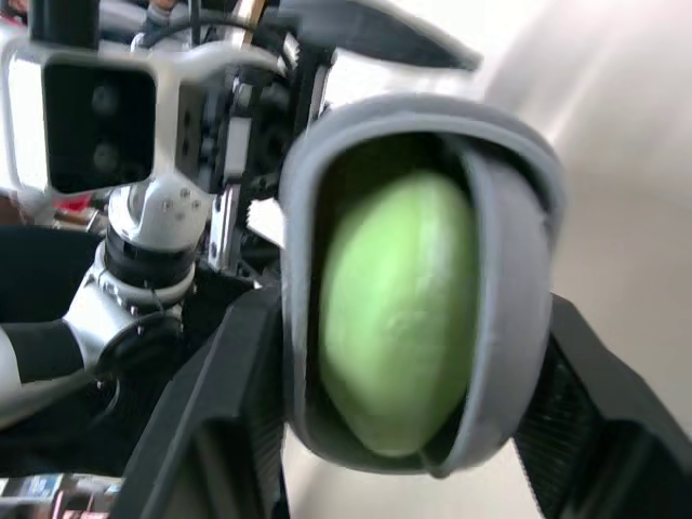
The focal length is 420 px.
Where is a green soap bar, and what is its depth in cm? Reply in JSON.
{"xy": [399, 313], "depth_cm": 5.7}
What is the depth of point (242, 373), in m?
0.06
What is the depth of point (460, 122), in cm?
5.8
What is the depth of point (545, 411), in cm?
6.6
